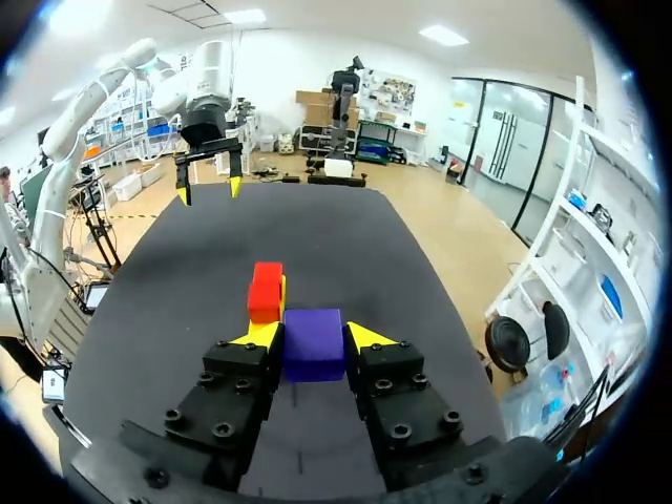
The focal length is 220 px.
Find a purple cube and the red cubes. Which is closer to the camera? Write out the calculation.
Purple cube: pixel (313, 342), depth ≈ 9.2 cm
Red cubes: pixel (266, 291), depth ≈ 20.6 cm
Depths: 9.2 < 20.6
Closer to the camera: purple cube
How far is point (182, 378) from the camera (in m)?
0.21
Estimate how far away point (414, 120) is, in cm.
382.3
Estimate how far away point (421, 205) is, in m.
2.56
